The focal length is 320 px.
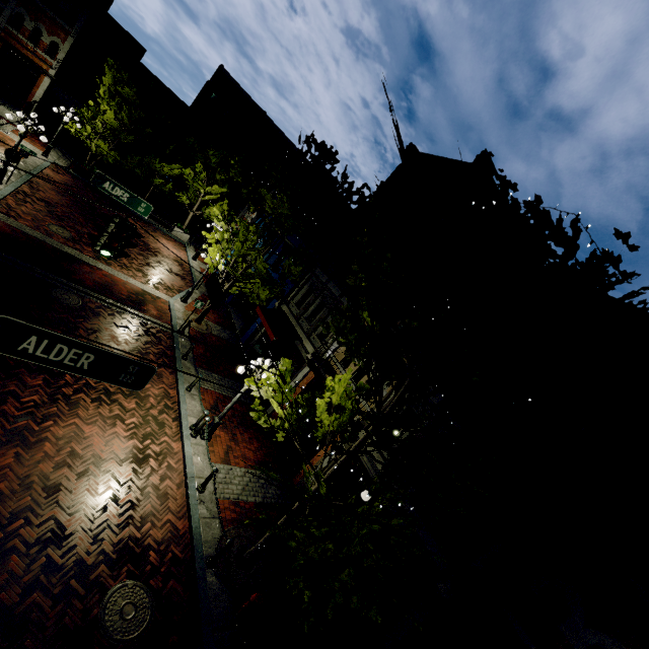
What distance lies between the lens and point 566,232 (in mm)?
3812

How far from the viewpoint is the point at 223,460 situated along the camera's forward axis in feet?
36.3

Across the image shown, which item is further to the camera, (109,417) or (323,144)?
(323,144)

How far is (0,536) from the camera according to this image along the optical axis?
5918 mm

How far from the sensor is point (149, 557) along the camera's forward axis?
24.1 ft

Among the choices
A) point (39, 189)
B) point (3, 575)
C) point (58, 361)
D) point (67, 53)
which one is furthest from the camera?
point (67, 53)

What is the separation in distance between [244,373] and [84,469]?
30.7 ft

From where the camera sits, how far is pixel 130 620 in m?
6.25

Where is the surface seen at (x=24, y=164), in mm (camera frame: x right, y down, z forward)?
(-16997, -9059, 18406)

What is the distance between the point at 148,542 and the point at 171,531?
25.1 inches

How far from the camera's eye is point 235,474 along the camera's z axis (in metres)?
10.9

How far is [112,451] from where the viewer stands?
28.5ft

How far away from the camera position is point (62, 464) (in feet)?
24.9

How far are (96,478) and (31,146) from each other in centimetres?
2455

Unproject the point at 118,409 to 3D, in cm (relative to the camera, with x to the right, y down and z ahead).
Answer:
(-629, 258, 990)

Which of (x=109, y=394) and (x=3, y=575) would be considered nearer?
(x=3, y=575)

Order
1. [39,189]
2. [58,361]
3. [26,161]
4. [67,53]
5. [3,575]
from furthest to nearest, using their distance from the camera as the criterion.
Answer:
1. [67,53]
2. [26,161]
3. [39,189]
4. [3,575]
5. [58,361]

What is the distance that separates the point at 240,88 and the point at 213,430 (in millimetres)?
32835

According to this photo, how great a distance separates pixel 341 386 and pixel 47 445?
734cm

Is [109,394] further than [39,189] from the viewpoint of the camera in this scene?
No

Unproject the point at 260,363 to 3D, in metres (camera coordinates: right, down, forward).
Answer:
(-2.17, 1.31, 10.92)

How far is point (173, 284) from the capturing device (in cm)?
2002

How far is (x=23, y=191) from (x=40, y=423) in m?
14.8
